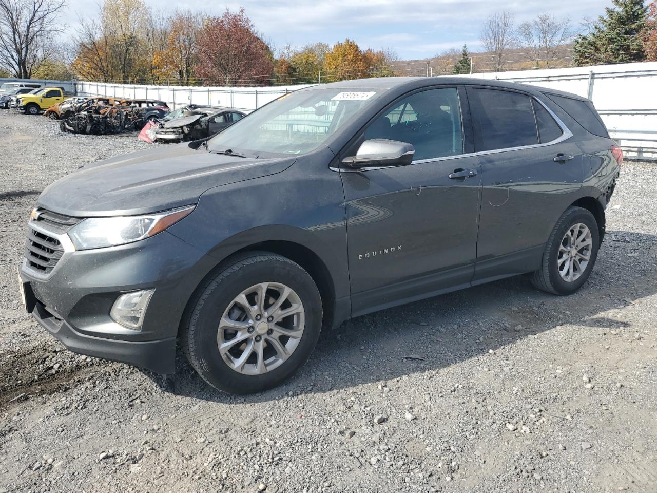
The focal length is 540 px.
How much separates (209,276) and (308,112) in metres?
1.59

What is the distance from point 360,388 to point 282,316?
2.20ft

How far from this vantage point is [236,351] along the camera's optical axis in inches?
123

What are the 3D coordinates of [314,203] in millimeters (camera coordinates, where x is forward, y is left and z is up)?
(3229, 85, 260)

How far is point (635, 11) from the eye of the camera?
105 feet

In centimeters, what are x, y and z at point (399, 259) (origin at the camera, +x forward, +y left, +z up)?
(362, -47, -9)

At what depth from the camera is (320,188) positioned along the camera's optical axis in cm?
328

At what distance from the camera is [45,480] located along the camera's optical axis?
8.09ft

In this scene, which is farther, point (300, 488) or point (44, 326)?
point (44, 326)

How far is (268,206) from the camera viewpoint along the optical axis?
3.08 m

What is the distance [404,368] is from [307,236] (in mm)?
1138

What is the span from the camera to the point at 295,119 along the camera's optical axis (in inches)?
154

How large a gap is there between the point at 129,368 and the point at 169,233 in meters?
1.20

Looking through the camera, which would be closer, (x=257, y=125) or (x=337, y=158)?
(x=337, y=158)

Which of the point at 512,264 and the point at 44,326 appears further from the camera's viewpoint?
the point at 512,264

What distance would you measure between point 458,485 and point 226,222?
1749 mm

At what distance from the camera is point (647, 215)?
8.00 metres

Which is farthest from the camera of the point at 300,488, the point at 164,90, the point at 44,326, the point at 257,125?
the point at 164,90

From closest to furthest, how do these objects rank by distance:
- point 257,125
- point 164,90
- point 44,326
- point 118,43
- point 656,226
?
point 44,326, point 257,125, point 656,226, point 164,90, point 118,43

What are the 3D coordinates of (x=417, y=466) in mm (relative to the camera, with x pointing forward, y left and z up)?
(2617, -430, -1069)

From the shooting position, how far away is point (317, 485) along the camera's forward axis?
8.11 ft

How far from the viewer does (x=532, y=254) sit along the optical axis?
4.52 metres

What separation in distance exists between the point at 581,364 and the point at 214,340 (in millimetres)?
2466
